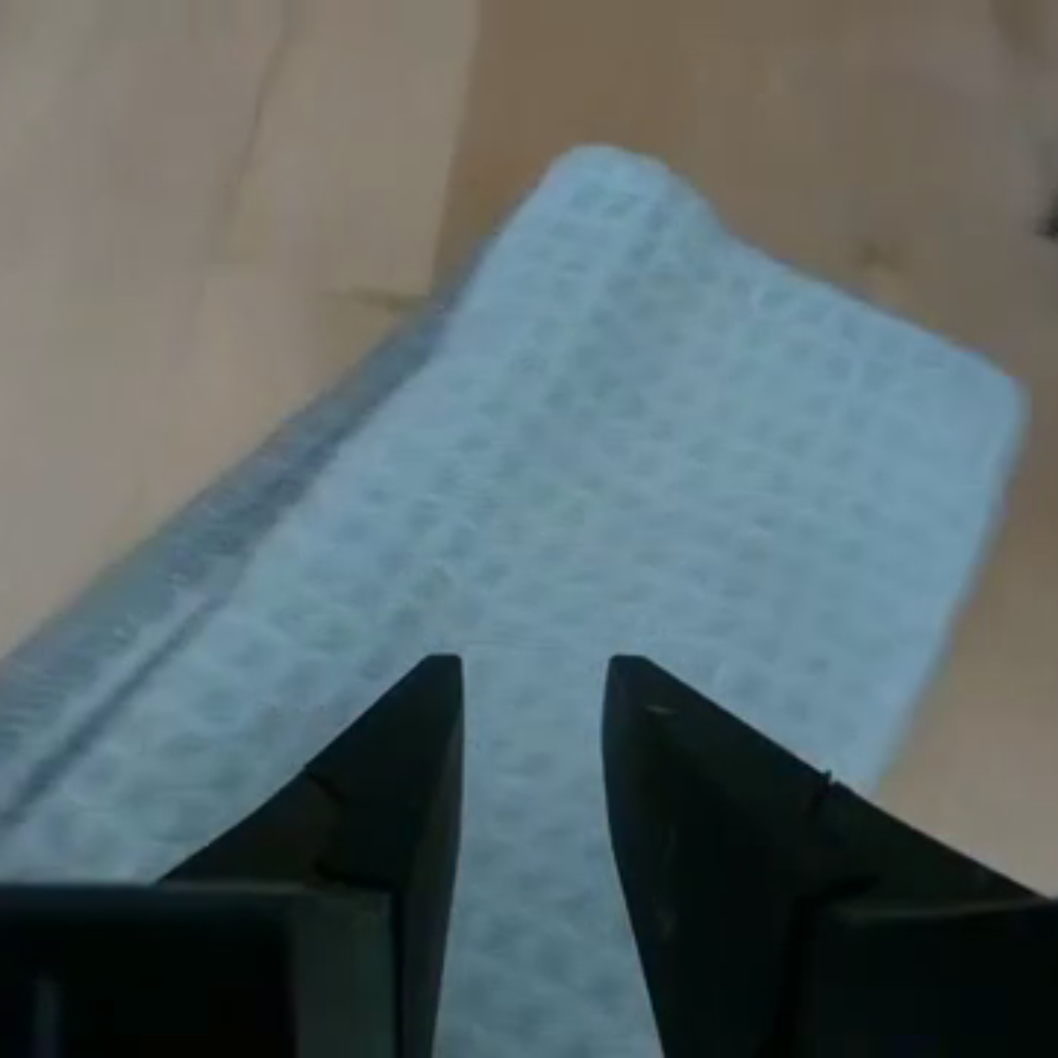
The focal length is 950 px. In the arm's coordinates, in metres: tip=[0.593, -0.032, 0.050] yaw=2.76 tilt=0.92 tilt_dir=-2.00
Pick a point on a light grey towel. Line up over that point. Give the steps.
Light grey towel: pixel (662, 459)
Going straight down, the gripper lands at: (514, 781)
Offset right in the image ≈ 0.026 m
Offset up in the image ≈ 0.055 m
Image right, in the arm's axes = (cos(yaw), sin(yaw)) = (cos(2.76), sin(2.76)) = (-0.928, 0.372)
Image up, in the arm's axes = (-sin(yaw), cos(yaw)) = (-0.372, -0.928)
Move = offset right * image right + offset up * image up = 0.026 * (-0.928, 0.372) + 0.055 * (-0.372, -0.928) = (-0.045, -0.041) m
Target = tip + move = (0.593, -0.032) + (-0.045, -0.041) = (0.548, -0.073) m
Distance to move = sqrt((-0.045)^2 + (-0.041)^2) = 0.061 m
Lined up to begin with (within 0.02 m)? 0.061 >= 0.02, so no
